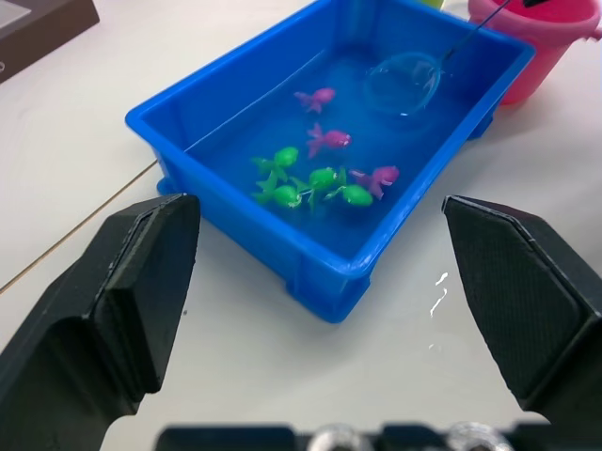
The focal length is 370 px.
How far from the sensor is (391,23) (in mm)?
370

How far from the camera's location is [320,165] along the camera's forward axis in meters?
0.307

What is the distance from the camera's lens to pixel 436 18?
342 mm

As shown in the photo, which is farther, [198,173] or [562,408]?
[198,173]

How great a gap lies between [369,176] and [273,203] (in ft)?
0.264

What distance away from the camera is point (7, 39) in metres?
0.388

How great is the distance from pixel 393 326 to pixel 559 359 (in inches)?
8.00

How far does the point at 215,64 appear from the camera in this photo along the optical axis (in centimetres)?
28.0

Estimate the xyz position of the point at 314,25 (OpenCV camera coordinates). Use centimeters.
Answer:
(1.2, -18.5, 34.0)

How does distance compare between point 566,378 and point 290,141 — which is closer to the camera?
point 566,378

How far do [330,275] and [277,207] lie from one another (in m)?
0.094

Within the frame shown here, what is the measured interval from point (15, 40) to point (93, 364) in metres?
0.487

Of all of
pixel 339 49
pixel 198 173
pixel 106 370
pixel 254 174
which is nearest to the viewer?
pixel 106 370

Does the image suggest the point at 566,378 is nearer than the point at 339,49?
Yes

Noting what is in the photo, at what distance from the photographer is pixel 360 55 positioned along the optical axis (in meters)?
0.395

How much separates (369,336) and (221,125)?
0.202m

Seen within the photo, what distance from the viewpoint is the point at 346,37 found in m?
0.379

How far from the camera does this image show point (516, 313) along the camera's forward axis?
0.070 meters

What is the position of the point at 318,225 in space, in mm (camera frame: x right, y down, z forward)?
(12, 1, 276)

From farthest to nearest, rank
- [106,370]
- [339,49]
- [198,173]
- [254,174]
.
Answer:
[339,49] → [254,174] → [198,173] → [106,370]

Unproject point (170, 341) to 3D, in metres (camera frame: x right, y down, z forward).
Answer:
(-0.027, 0.024, 0.075)

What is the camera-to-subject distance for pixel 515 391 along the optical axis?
71mm

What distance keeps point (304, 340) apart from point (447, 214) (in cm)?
17.2
